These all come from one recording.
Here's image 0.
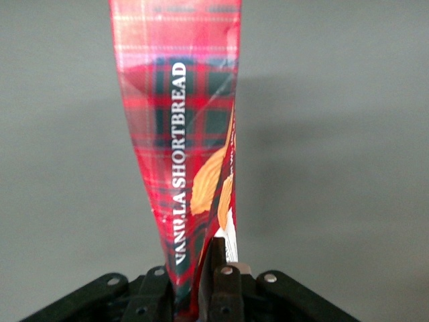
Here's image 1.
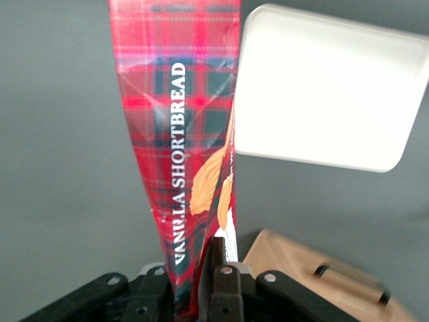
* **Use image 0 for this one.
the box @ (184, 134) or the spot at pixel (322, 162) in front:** the box @ (184, 134)
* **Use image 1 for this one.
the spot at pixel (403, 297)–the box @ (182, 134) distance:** 82.3 cm
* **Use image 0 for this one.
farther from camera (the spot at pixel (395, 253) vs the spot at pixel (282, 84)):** the spot at pixel (395, 253)
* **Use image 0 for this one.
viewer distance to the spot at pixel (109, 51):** 30.8 cm
